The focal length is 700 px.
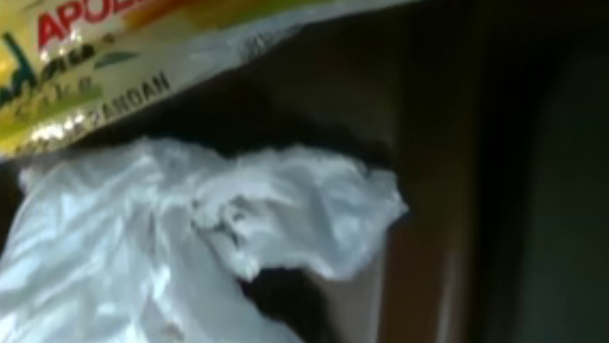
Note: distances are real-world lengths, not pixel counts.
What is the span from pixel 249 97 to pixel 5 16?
0.171 feet

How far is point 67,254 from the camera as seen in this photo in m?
0.132

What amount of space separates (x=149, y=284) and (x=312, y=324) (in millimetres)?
46

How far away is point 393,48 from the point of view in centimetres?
15.6

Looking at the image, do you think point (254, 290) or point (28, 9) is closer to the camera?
point (28, 9)

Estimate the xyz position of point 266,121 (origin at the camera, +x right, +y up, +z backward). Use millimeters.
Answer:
(-9, 11, -154)

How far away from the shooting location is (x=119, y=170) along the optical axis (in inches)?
5.32

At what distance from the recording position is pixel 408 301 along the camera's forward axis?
0.541ft

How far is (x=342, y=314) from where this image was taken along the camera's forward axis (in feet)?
0.540

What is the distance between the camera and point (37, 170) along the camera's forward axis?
143 millimetres

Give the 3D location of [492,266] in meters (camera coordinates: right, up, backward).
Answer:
(0.044, -0.023, -0.168)

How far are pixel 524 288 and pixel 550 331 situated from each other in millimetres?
14

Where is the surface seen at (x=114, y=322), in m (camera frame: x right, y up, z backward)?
(-0.037, -0.029, -0.131)

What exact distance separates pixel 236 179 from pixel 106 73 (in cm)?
3.2

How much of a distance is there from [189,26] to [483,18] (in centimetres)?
6.5

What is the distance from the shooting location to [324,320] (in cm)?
16.4

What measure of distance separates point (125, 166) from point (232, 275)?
3.1cm

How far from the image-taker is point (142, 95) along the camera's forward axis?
0.125m

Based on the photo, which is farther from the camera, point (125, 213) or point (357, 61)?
point (357, 61)

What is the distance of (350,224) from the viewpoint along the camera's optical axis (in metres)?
0.146

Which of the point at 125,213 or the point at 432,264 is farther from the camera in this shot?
the point at 432,264
